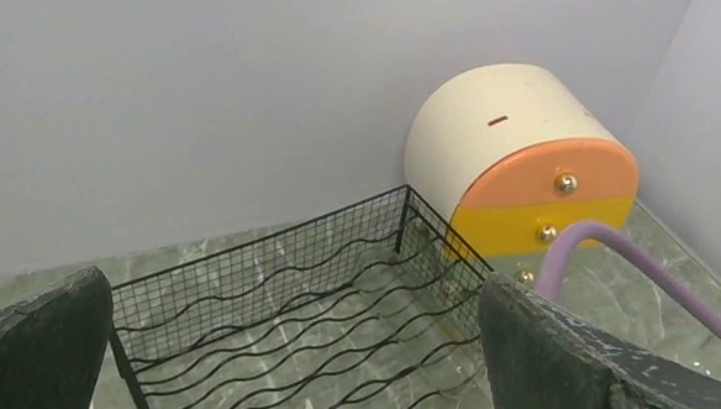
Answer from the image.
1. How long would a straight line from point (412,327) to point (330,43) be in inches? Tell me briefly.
Just about 14.1 in.
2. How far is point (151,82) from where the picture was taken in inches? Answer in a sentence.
It's roughly 26.9 in from the lens.
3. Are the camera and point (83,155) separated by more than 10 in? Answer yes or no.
Yes.
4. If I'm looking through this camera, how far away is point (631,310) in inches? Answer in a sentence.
That's 33.4 in.
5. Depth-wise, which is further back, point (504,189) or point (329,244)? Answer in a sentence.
That's point (329,244).
